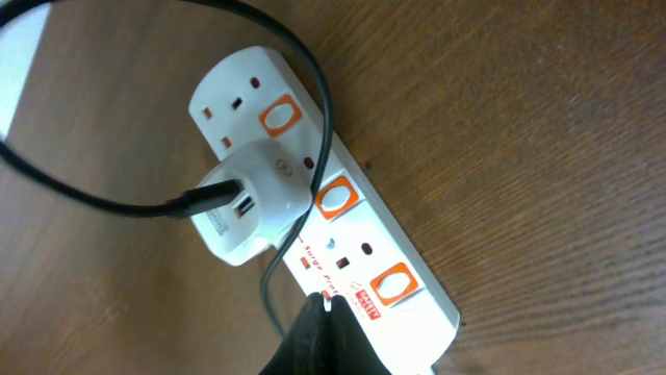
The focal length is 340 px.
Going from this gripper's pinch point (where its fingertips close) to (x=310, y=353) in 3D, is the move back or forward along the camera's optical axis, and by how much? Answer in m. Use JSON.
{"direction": "back", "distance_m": 0.034}

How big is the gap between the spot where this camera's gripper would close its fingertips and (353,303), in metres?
0.10

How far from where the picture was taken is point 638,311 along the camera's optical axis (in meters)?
0.15

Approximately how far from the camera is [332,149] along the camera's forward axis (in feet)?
0.60

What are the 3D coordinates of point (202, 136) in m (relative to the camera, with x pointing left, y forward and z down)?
(0.097, 0.256, -0.037)

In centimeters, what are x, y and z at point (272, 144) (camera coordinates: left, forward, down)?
(3.0, 17.3, -2.1)

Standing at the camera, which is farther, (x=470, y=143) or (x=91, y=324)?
(x=91, y=324)

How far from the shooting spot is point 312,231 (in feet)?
0.63

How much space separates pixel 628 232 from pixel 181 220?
291 millimetres

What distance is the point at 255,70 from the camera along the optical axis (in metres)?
0.19

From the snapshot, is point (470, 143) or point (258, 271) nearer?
point (470, 143)

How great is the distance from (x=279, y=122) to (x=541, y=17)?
13.3 cm

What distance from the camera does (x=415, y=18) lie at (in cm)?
17.1

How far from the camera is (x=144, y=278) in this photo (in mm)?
327

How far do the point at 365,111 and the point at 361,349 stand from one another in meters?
0.15

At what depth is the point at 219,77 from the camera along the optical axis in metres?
0.20

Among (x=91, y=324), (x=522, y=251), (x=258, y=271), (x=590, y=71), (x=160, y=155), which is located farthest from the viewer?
(x=91, y=324)

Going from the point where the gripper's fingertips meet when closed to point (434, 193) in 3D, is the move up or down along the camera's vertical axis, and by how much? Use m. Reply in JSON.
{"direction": "up", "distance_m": 0.031}

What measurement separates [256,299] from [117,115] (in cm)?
20.6

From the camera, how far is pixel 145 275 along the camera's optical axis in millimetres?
325

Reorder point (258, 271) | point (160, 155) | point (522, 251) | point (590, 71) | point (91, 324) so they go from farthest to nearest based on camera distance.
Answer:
point (91, 324) → point (160, 155) → point (258, 271) → point (522, 251) → point (590, 71)

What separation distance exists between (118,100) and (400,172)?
0.26 m

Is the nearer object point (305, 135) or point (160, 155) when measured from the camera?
point (305, 135)

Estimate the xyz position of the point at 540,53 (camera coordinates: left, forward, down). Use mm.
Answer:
(-94, 150, -59)

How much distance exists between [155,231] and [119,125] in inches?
3.98

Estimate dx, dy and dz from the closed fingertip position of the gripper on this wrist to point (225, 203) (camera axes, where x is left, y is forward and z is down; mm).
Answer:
(51, 70, -26)

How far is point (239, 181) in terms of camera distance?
162mm
